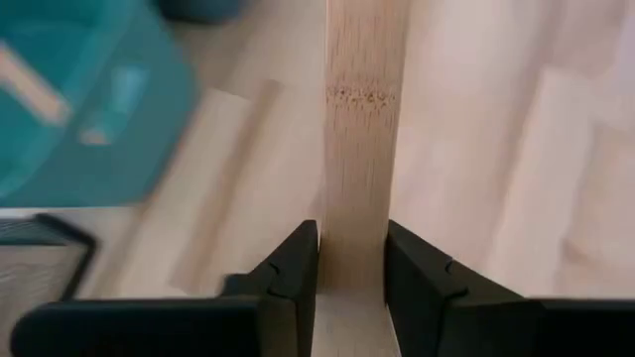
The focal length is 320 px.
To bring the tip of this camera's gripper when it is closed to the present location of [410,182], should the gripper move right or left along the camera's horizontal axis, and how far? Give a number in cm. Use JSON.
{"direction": "right", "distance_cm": 6.1}

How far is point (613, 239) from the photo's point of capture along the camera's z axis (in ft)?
0.74

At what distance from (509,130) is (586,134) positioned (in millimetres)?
55

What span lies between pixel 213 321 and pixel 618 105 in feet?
1.06

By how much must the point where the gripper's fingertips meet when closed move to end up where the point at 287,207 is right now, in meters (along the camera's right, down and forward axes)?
(-0.037, 0.002, 0.152)

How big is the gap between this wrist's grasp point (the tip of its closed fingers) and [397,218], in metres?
0.15

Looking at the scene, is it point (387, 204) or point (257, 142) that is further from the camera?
point (257, 142)

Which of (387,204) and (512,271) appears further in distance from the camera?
(512,271)

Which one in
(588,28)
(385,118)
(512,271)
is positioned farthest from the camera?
(588,28)

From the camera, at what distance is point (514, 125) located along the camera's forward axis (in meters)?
0.25

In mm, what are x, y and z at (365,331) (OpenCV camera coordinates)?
(14, 45, 97)

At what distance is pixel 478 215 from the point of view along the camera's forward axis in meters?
0.24

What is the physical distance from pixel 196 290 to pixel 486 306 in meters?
0.25

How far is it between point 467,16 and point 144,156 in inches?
11.89

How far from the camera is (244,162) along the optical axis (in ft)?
0.90

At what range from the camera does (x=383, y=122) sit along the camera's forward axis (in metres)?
0.08

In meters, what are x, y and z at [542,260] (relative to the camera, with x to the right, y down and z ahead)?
(0.160, 0.056, 0.229)

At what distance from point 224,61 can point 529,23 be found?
0.870 ft

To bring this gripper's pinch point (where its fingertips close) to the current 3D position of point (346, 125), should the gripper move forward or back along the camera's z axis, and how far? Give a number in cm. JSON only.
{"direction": "back", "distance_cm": 2.6}

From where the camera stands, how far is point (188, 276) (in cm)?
26.1

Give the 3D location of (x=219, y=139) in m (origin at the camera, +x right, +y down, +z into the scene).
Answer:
(-0.088, -0.037, 0.281)

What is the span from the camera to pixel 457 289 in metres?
0.06

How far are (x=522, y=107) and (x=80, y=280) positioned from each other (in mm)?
391

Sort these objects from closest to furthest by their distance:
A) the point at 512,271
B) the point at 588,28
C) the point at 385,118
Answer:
the point at 385,118, the point at 512,271, the point at 588,28

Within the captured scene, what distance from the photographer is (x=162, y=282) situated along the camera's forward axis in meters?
0.26

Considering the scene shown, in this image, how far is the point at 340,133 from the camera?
84mm

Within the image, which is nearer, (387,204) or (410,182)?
(387,204)
